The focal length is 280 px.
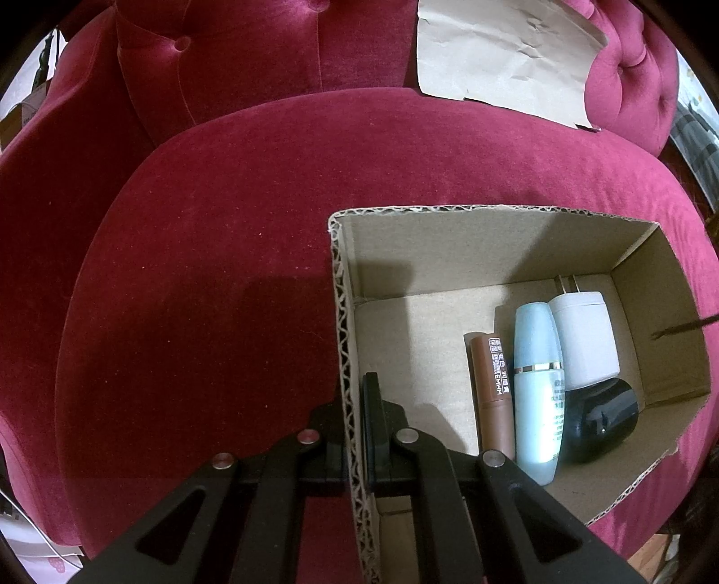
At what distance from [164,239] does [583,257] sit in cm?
29.6

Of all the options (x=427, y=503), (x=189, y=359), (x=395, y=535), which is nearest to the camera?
(x=427, y=503)

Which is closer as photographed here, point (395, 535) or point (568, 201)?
point (395, 535)

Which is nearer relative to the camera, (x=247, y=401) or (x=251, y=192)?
(x=247, y=401)

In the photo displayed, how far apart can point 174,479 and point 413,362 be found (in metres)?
0.152

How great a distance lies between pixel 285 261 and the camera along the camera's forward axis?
0.526ft

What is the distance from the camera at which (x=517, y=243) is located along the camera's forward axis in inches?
4.33

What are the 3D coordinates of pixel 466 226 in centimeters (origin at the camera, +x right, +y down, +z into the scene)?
(4.2, -3.2, 9.8)

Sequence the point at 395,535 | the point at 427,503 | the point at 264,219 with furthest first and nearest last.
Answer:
the point at 264,219 → the point at 395,535 → the point at 427,503

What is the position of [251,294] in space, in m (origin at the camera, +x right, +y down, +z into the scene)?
(-0.061, -0.010, 0.153)

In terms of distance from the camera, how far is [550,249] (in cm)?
11.5

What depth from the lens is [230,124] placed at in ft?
0.797

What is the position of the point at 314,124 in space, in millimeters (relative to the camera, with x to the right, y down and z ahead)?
(-41, -181, 223)

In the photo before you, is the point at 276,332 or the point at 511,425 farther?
the point at 276,332

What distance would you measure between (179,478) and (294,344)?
0.106m

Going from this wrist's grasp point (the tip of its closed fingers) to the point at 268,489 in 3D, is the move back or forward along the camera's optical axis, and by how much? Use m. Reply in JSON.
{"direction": "back", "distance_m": 0.074}

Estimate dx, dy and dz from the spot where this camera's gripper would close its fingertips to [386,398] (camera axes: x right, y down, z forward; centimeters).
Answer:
(1.4, 0.7, -0.2)

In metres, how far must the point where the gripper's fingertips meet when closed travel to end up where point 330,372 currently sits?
0.014

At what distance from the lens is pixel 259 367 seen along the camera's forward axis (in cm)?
13.6

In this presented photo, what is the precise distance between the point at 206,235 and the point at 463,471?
20.3cm

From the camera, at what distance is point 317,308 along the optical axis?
147 mm

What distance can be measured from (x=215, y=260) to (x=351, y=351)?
0.443ft

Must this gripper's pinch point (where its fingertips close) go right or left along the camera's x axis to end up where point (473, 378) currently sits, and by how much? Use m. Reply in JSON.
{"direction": "right", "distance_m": 0.059}

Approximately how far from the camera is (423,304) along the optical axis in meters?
0.146

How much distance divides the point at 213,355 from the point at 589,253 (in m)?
0.227

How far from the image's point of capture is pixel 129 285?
0.533 ft

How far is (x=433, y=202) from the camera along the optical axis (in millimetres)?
175
